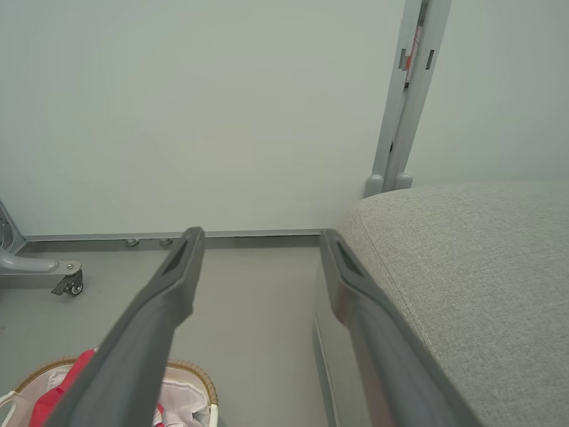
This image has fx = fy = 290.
Find the depth of the basket @ (194, 373). (Unit: millimetres) Format: JSON -> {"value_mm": 403}
So how far away from us is the spot at pixel (183, 312) in this picture (millimetres)? Format: JSON -> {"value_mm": 85}
Which one is deeper in the image, the spot at pixel (483, 202) or the spot at pixel (492, 88)? Format: JSON -> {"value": "spot at pixel (492, 88)"}
Is the separation between the spot at pixel (284, 348) and the camera under 320 mm? Format: JSON -> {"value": false}
